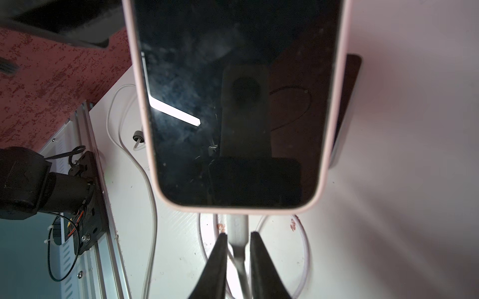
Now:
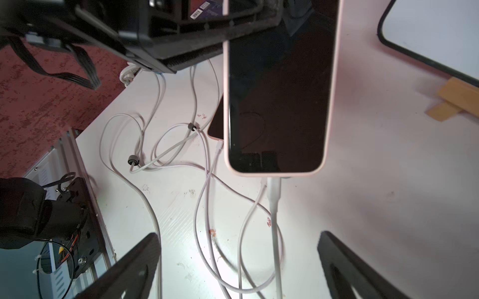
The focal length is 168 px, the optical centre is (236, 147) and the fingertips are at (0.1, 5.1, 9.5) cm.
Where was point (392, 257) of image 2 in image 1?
out of view
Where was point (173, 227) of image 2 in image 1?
[177, 215]
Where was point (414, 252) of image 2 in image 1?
out of view
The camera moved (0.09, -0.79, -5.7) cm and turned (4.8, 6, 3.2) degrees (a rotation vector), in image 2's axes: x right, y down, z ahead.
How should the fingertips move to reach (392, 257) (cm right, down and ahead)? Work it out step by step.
In image 1: out of view, so can't triangulate
Depth ≈ 18.8 cm
Right of the camera ≈ 17.5 cm
Down from the camera ≈ 11.5 cm
From the fingertips = (right, down, depth) − fingertips = (17.5, 11.5, 18.8) − (0.1, 5.1, 9.5) = (17.4, 6.4, 9.3) cm
Would closing now pinch that exact spot? no
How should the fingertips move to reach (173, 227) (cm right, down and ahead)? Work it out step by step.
In image 1: (177, 215)
Lens distortion: small
Without the rotation = (177, 215) rotated by (-4.8, -6, -3.2) degrees = (158, 240)
Disparity in x = 158 − 173 = -15 px
Pixels from centre = 158 − 236 = -78 px
Depth = (focal length × move right − pixels from centre × move ahead) ÷ disparity = (168 × 0.09 − (-78) × (-5.7)) ÷ (-15) = (15.12 − 444.6) ÷ (-15) = -429.48 ÷ (-15) = 28.6 cm
Right of the camera ≈ -10.7 cm
Down from the camera ≈ 12.7 cm
From the fingertips = (right, down, depth) − fingertips = (-10.7, 12.7, 28.6) − (0.1, 5.1, 9.5) = (-10.8, 7.6, 19.1) cm
Would closing now pinch that exact spot? no
